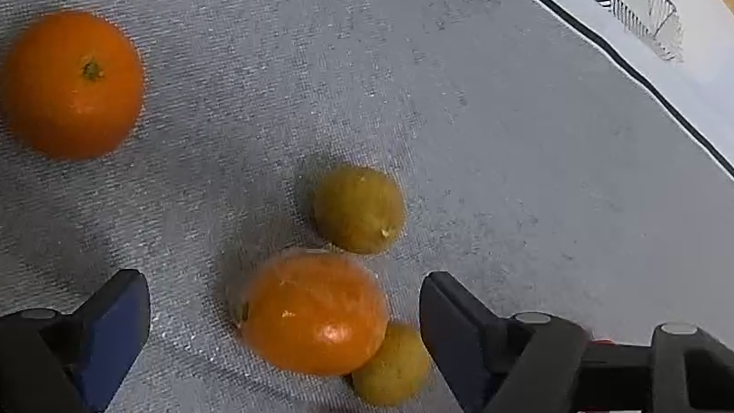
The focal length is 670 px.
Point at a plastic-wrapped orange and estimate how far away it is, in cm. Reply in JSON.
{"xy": [314, 310], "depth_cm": 17.0}
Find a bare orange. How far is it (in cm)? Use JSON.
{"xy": [73, 78], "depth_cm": 15.6}
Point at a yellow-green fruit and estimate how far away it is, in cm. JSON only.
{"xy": [359, 209], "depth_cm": 19.5}
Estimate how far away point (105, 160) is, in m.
0.184
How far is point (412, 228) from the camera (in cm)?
22.9
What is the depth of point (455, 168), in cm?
24.5
